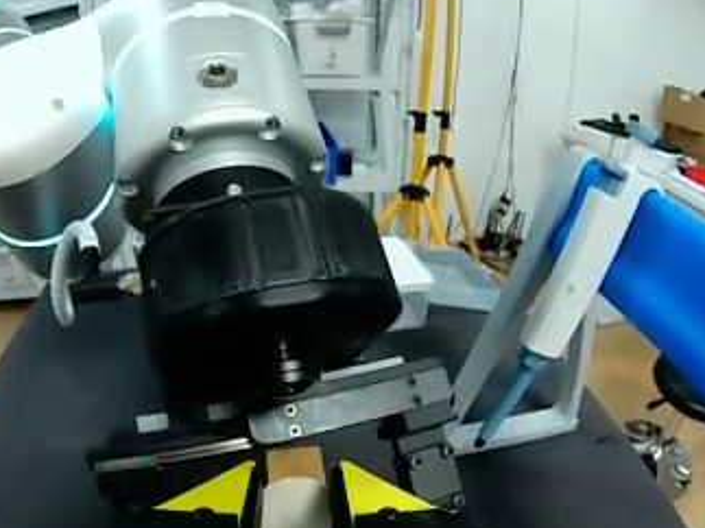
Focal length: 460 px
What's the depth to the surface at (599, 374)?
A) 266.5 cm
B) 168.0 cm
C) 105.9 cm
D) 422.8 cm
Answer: B) 168.0 cm
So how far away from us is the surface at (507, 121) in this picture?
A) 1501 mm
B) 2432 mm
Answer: B) 2432 mm
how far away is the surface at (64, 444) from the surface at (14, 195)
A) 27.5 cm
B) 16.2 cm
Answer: A) 27.5 cm
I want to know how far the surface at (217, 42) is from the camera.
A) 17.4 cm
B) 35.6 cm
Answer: A) 17.4 cm
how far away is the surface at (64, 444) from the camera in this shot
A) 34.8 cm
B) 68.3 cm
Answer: A) 34.8 cm
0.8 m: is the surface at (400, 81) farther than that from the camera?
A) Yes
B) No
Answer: A) Yes
